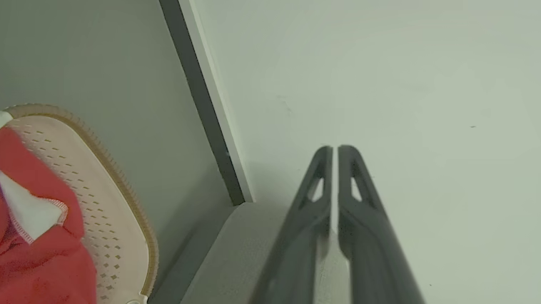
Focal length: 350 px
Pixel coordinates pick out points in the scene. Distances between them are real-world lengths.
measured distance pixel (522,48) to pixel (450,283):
619mm.
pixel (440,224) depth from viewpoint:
754mm.
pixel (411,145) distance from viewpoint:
670mm.
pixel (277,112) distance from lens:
718mm.
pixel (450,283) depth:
837mm.
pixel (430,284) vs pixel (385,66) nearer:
Pixel (385,66).
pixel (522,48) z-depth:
508mm.
